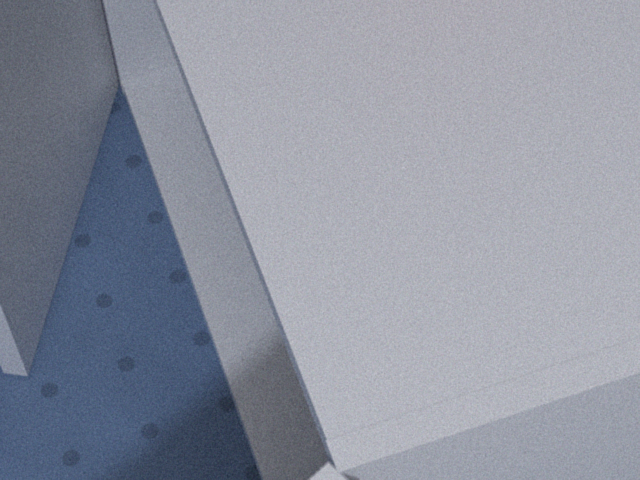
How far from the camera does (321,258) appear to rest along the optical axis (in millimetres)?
562

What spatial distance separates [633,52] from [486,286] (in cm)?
12.3

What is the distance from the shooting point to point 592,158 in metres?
0.58

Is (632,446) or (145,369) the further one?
(145,369)

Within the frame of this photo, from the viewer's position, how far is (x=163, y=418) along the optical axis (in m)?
0.86

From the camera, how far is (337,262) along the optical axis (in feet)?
1.84

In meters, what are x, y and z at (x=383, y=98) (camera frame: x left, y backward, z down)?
(-0.024, -0.602, -0.054)

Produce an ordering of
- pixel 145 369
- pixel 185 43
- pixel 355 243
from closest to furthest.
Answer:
pixel 355 243
pixel 185 43
pixel 145 369

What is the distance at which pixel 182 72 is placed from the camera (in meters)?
0.62

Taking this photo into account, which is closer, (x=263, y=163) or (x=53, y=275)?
(x=263, y=163)

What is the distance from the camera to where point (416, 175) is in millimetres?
581

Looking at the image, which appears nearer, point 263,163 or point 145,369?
point 263,163

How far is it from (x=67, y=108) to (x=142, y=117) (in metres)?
0.08

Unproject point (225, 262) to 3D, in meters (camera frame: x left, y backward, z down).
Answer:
(0.054, -0.899, 0.013)

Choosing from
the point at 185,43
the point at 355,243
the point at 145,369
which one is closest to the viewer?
the point at 355,243

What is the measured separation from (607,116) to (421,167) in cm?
7.4

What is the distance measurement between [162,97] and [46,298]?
15.5cm

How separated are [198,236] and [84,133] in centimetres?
9.2

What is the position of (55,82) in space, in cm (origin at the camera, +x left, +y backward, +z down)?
(14.3, -85.4, -8.5)

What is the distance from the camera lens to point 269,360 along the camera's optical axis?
2.831ft

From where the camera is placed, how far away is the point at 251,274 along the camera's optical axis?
0.89 meters

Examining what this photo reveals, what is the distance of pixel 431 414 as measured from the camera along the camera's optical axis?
1.726 ft

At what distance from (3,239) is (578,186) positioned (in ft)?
1.12
